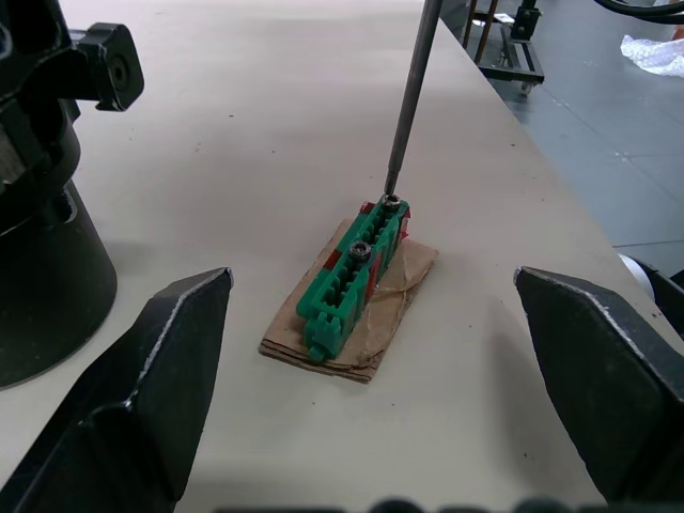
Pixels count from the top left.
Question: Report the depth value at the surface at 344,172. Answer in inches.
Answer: 6.1 inches

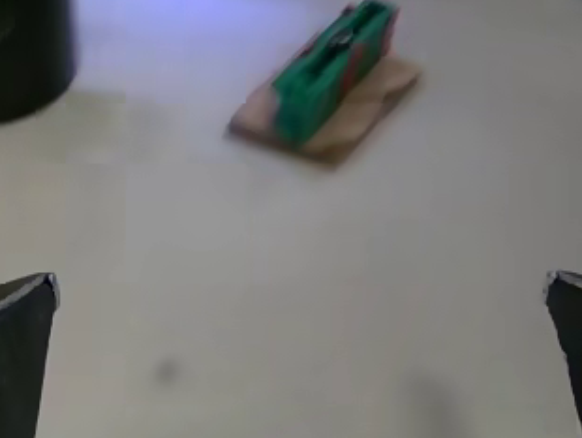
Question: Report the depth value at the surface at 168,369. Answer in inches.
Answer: 5.0 inches

